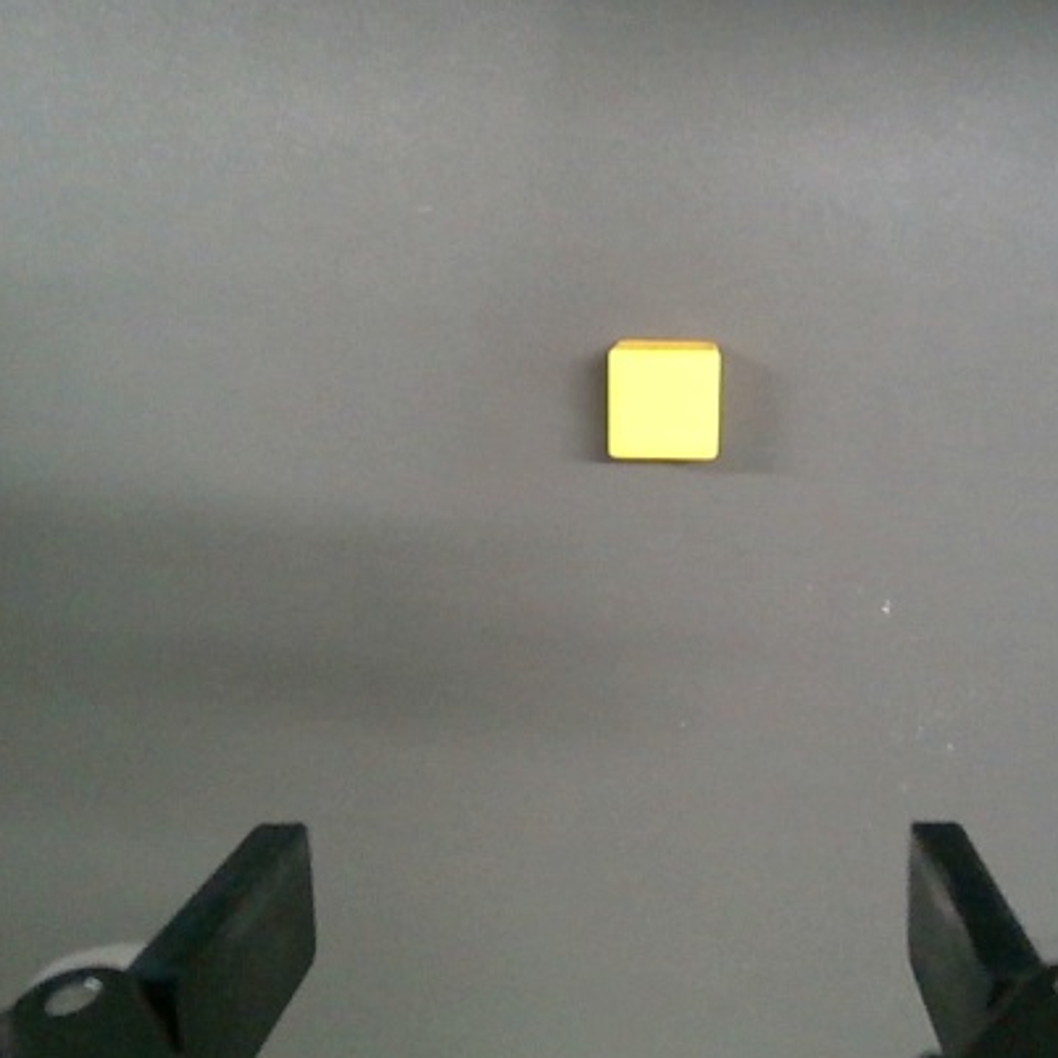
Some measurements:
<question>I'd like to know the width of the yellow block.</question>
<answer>About 50 millimeters.</answer>
